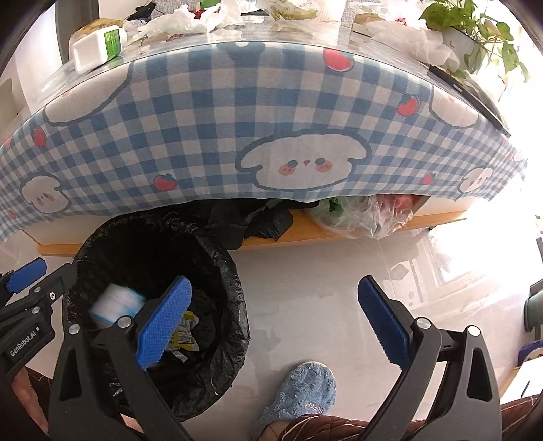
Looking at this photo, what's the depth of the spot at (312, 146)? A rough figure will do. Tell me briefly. Close to 17 centimeters.
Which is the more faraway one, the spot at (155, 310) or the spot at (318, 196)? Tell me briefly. The farther one is the spot at (318, 196).
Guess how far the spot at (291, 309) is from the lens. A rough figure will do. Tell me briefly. Close to 45 centimeters.
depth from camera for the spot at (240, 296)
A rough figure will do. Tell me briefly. Close to 21 centimeters.
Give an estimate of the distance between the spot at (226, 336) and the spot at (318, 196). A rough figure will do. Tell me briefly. Looks like 19 centimeters.
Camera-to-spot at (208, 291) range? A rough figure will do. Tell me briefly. Approximately 31 centimeters.
